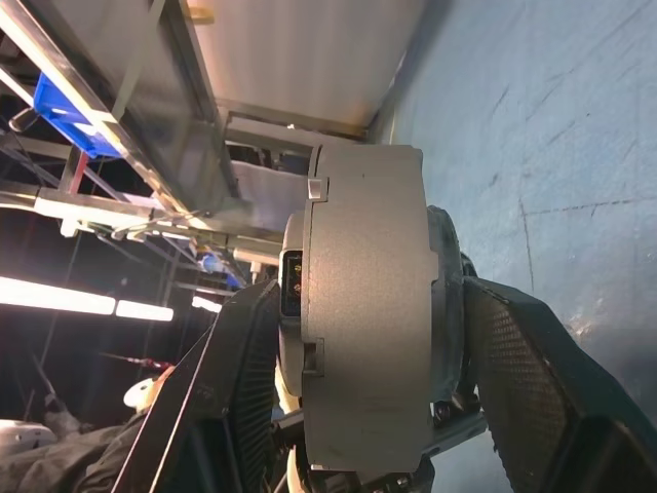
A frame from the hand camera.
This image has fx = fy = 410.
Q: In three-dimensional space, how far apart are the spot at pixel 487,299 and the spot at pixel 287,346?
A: They're about 1.9 in apart.
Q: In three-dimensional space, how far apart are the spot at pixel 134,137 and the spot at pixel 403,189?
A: They're about 21.9 in apart.
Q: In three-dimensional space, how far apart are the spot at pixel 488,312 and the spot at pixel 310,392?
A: They're about 1.7 in apart.
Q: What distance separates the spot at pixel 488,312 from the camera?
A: About 3.4 in.
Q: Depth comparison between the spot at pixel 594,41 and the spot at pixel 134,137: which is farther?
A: I'd go with the spot at pixel 134,137.
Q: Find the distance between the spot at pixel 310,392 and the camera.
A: 3.6 in, roughly.
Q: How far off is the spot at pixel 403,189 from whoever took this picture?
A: Depth: 3.9 in.
